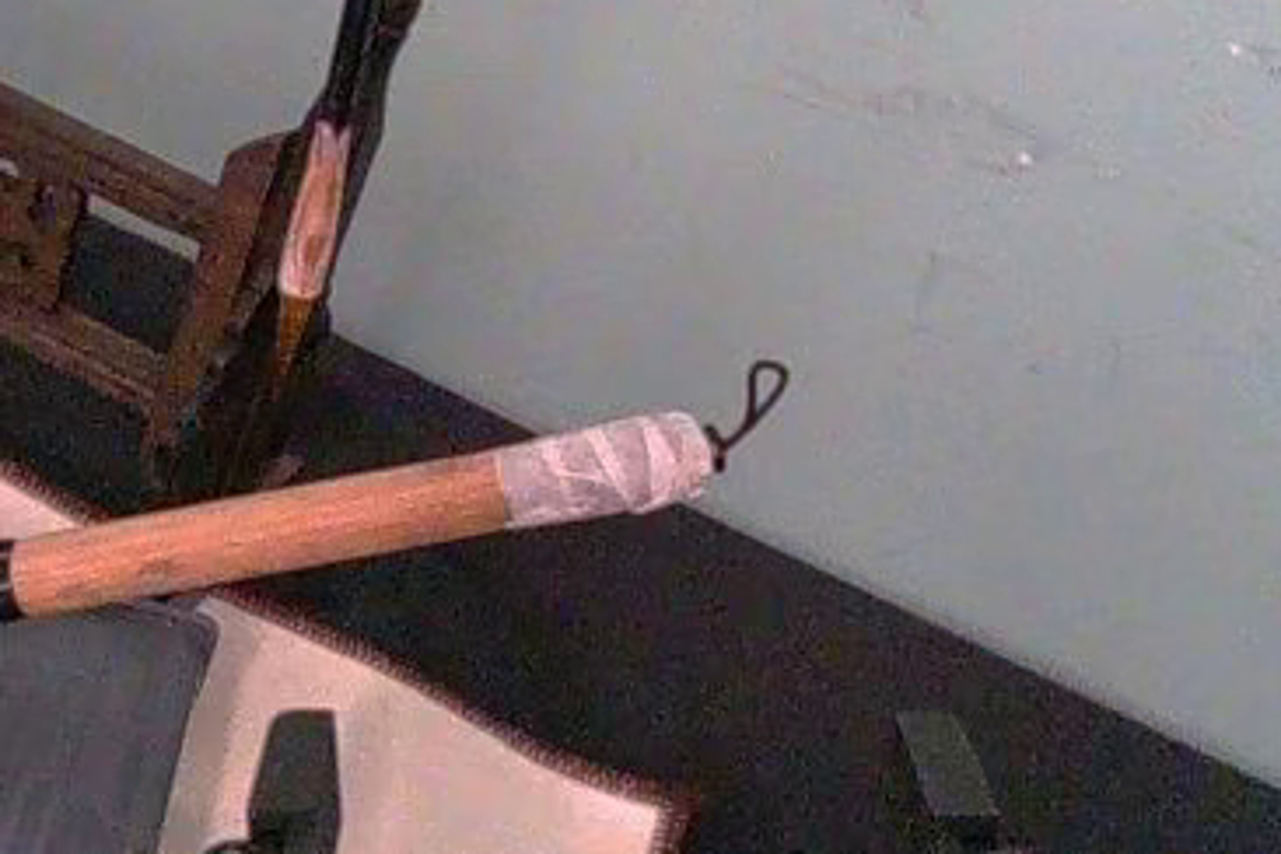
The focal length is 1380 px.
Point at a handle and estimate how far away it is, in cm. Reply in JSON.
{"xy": [635, 460], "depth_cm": 21.9}
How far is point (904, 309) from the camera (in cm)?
44.0
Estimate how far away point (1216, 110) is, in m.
0.40
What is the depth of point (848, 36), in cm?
41.5
